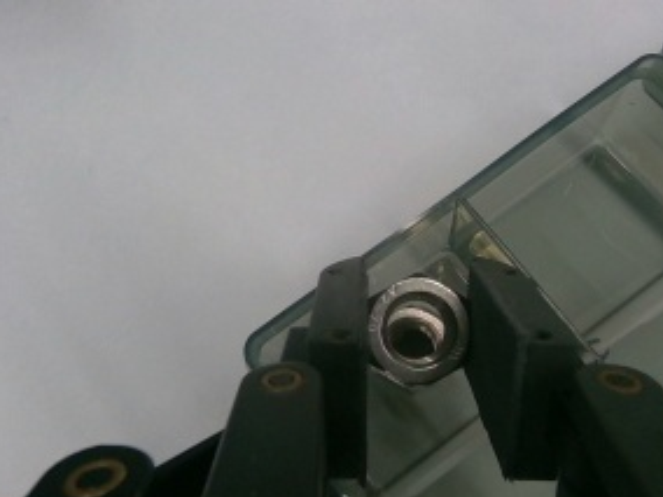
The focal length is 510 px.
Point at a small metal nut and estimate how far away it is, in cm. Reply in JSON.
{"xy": [416, 320], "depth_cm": 9.7}
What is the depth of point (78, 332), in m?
0.167
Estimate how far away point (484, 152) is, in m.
0.172
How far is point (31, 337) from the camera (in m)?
0.168
